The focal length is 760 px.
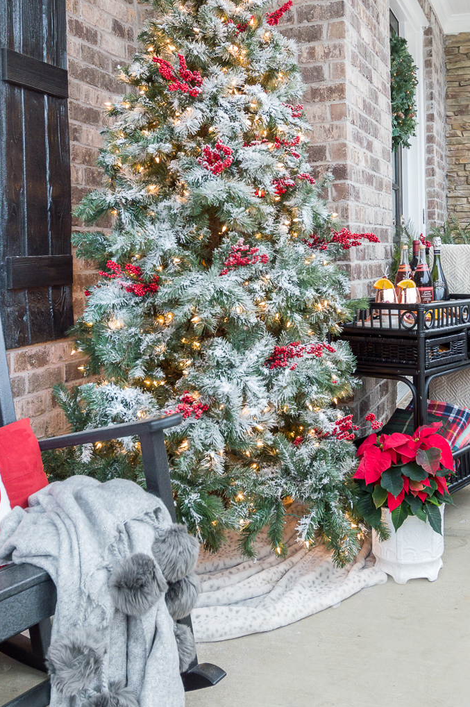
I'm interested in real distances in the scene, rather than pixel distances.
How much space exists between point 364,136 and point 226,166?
123 cm

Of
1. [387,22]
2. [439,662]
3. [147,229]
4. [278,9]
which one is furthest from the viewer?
[387,22]

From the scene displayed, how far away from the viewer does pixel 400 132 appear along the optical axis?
13.9 ft

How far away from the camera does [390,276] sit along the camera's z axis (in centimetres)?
371

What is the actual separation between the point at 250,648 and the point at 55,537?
72 centimetres

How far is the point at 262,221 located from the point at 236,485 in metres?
0.81

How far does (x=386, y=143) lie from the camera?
367 centimetres

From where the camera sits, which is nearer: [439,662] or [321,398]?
[439,662]

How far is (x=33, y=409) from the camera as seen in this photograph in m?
2.55

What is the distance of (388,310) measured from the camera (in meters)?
2.73

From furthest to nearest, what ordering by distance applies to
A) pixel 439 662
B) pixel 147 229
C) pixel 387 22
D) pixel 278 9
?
pixel 387 22 → pixel 278 9 → pixel 147 229 → pixel 439 662

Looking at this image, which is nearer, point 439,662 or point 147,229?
point 439,662

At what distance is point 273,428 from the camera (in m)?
2.48

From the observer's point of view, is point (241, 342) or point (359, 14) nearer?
point (241, 342)

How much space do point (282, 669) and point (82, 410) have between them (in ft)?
3.28

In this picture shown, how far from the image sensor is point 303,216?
242 cm

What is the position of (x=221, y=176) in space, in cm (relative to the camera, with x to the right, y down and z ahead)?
(-4, -53, 226)

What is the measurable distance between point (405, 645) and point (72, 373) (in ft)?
4.82

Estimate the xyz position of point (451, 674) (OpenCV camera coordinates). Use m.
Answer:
(0.50, 0.73, 1.75)

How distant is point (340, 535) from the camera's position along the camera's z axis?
2242 mm

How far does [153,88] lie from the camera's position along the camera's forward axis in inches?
91.8

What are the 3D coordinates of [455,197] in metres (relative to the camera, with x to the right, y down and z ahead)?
(1.87, -1.32, 6.34)

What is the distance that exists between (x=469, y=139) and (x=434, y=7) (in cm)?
112
